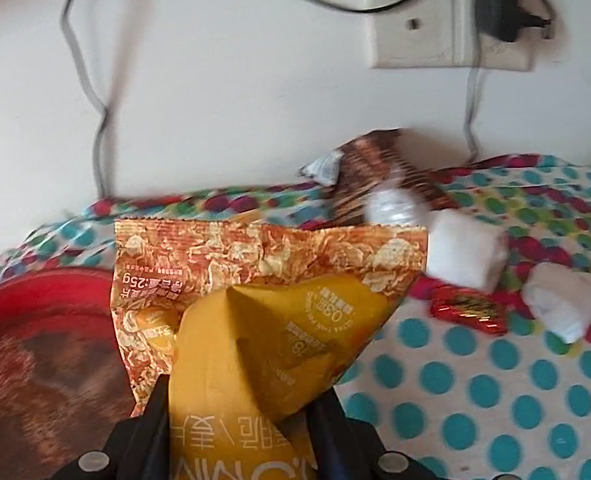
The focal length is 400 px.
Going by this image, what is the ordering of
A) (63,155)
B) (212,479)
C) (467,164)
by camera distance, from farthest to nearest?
(467,164) → (63,155) → (212,479)

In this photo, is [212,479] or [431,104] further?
[431,104]

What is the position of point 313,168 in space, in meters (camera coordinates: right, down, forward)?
(0.017, -0.066, 0.365)

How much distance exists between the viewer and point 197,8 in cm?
29.6

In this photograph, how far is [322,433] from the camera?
8.3cm

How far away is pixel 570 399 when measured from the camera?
210 mm

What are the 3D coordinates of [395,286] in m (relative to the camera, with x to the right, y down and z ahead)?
(0.026, 0.012, 0.101)

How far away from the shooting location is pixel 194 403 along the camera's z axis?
0.084 metres

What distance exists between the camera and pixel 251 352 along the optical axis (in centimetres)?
8.8

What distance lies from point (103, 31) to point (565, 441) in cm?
47.5

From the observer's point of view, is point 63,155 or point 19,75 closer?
point 19,75

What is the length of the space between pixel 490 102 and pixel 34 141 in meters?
0.481

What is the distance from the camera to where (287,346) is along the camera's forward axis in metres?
0.093

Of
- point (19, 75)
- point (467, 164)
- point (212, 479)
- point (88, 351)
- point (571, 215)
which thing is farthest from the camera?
point (467, 164)

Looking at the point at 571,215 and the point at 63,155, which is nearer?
the point at 571,215

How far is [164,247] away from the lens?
0.125 metres

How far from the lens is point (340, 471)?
72 millimetres

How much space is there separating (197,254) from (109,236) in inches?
12.01

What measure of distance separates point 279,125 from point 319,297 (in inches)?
12.13

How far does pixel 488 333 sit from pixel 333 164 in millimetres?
190

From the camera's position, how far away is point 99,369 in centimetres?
26.2

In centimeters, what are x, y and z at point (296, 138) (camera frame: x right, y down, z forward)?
(0.2, -10.0, 38.8)

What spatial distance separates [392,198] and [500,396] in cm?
15.4
